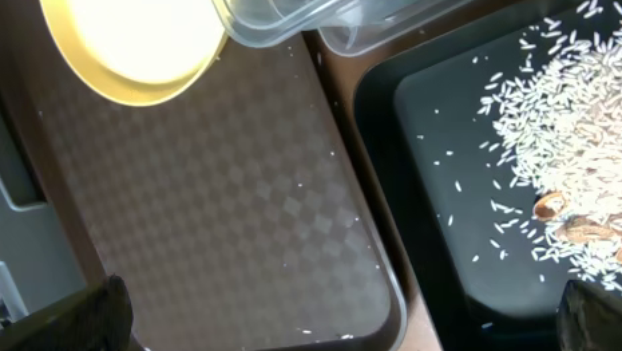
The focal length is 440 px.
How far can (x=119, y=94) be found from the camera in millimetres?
327

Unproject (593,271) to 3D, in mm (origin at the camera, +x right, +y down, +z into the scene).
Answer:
(149, 51, 221)

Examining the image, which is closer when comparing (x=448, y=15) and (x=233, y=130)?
(x=448, y=15)

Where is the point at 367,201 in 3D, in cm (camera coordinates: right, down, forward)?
(3.5, 1.6, 27.1)

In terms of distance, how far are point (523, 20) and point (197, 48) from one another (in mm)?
206

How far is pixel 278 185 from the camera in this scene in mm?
299

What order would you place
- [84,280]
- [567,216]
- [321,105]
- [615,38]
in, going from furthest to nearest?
[84,280]
[321,105]
[567,216]
[615,38]

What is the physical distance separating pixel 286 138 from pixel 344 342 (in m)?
0.149

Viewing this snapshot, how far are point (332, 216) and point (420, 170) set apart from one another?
68mm

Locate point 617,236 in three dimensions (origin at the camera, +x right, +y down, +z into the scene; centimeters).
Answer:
(15.5, 3.1, 21.0)

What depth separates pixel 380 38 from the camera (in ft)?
0.788

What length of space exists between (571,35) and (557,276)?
0.417ft

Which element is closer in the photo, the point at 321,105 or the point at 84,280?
the point at 321,105

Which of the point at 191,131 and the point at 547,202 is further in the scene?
the point at 191,131

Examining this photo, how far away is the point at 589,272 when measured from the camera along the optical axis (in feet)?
0.728

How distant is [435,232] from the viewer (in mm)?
254

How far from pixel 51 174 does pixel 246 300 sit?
22.2 cm

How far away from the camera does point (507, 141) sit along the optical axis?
22.3 cm

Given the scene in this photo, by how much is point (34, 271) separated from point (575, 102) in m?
0.445

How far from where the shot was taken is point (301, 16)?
15.2cm

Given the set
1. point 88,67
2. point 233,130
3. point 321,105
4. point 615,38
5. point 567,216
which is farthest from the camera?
point 88,67

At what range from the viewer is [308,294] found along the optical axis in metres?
0.314

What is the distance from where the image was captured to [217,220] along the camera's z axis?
335mm
